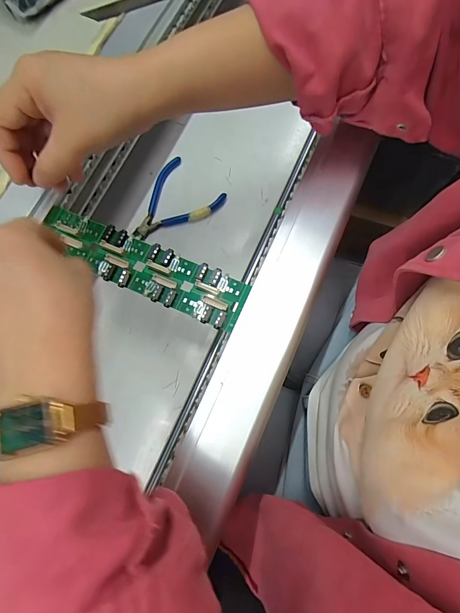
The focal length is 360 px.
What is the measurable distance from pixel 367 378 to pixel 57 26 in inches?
16.99

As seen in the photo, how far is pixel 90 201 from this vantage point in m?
0.346

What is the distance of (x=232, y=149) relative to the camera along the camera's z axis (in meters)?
0.434

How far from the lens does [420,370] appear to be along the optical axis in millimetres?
218

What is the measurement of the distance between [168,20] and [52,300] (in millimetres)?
345

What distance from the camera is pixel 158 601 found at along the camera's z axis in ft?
0.436

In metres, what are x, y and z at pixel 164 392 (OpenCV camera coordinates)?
(-0.066, 0.088, 0.364)

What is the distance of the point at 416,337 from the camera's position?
234mm

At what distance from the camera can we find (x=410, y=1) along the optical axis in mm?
200

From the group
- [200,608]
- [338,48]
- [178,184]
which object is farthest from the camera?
[178,184]

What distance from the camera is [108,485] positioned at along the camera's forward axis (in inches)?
5.88

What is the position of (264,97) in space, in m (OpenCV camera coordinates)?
(0.024, -0.146, 0.249)

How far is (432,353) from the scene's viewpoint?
0.218 m

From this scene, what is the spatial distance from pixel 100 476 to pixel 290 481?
0.282 metres

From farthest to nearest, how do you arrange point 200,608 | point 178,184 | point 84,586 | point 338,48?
1. point 178,184
2. point 338,48
3. point 200,608
4. point 84,586

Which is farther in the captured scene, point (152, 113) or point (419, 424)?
point (152, 113)

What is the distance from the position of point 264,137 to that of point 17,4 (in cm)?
26.6

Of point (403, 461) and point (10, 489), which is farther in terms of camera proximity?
point (403, 461)

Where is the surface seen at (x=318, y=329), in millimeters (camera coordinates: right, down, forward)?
(108, 28, 435)

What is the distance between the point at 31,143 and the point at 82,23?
0.612ft

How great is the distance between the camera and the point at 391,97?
9.33 inches

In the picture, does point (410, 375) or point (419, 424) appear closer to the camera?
point (419, 424)

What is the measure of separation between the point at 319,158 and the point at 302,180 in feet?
0.072
